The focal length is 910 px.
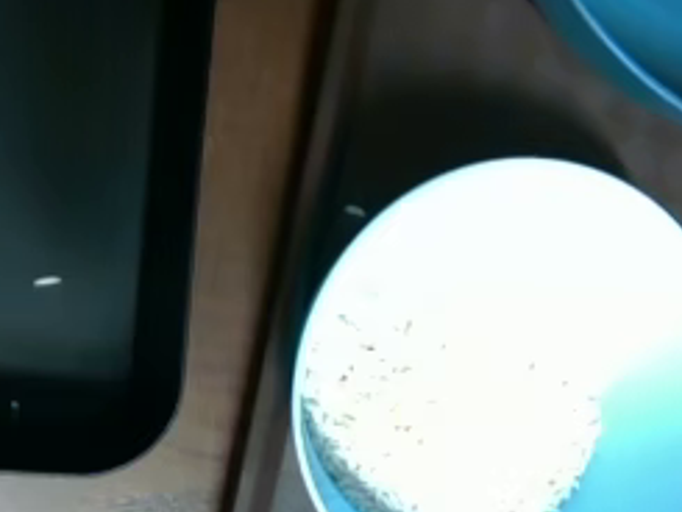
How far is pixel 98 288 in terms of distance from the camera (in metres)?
0.252

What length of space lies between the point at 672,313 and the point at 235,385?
0.122m

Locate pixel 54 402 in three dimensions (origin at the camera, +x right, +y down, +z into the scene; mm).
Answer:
(-82, 42, 249)

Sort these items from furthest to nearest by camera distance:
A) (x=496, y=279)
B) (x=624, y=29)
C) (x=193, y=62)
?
(x=624, y=29) > (x=496, y=279) > (x=193, y=62)

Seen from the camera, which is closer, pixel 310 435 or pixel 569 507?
pixel 310 435

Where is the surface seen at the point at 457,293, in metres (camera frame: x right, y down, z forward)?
(0.033, 0.011, 0.272)

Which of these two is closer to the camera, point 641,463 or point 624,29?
point 641,463

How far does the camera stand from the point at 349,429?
0.262 meters

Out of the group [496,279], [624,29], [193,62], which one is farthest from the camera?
[624,29]

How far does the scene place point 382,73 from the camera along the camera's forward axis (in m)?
0.275

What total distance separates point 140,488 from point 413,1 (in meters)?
0.165

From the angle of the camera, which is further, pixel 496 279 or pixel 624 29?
pixel 624 29

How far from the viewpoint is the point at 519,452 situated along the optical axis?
0.907 ft

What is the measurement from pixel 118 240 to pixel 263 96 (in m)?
0.060

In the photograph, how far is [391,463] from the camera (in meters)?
0.264

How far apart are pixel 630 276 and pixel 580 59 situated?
71 mm

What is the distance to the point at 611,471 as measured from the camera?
0.277 m

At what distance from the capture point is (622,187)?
0.245 m

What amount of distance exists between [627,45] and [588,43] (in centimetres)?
3.9

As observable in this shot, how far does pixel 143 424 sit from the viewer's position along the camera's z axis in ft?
0.801

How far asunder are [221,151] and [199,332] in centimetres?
5.3

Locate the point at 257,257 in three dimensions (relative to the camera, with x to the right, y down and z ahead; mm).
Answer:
(-25, 0, 269)

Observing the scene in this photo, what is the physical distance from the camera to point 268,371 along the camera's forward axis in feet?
0.870
